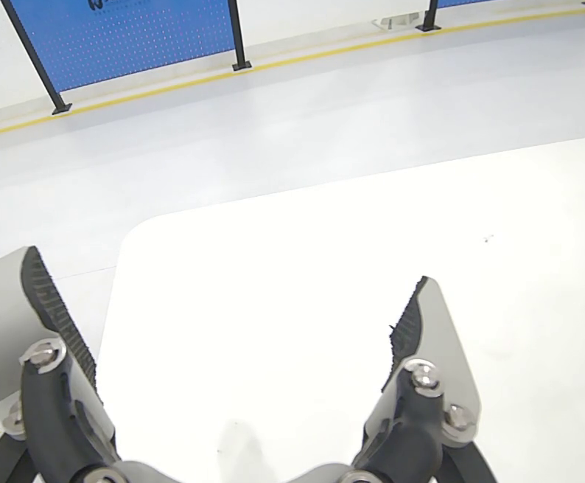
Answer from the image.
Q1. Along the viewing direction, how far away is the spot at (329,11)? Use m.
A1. Looks like 2.73 m.

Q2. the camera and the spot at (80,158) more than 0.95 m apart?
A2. yep

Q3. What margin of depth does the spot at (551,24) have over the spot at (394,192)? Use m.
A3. Roughly 2.42 m.

